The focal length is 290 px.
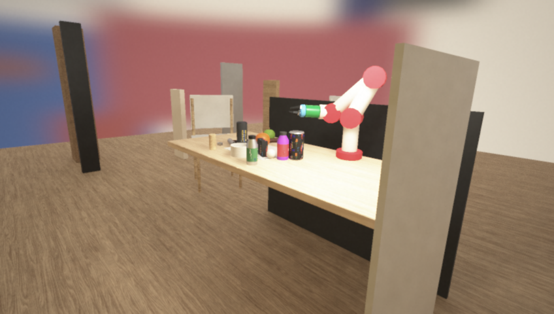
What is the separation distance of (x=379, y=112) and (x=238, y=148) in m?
0.747

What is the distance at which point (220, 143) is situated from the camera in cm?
151.0

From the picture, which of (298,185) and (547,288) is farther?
(547,288)

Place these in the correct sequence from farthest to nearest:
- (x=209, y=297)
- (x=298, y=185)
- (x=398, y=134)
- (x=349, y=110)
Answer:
(x=209, y=297) > (x=349, y=110) > (x=298, y=185) > (x=398, y=134)

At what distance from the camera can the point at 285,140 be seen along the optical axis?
4.044ft

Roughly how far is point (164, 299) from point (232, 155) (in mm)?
741

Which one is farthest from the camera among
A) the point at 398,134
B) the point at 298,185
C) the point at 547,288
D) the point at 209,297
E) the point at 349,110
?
the point at 547,288

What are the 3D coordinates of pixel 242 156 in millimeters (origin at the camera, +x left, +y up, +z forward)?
(154, 1, 1273)

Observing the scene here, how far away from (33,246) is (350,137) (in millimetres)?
1939

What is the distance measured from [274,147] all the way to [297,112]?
22.2 cm

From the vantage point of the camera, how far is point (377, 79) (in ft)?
3.800

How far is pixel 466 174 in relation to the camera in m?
1.231

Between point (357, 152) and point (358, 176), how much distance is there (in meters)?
0.251

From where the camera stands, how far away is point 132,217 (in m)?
2.121

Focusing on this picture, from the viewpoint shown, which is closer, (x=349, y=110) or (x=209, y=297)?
(x=349, y=110)

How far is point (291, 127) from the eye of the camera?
1.951m

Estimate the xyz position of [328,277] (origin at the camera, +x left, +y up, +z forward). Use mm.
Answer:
(-269, -629, 1513)

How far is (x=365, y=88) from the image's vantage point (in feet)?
3.930

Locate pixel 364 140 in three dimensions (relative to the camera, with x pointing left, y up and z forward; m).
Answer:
(-0.475, 0.090, 1.558)

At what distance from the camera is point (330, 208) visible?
0.819 m

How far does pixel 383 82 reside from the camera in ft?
3.781

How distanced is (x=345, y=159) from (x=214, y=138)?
2.067 feet
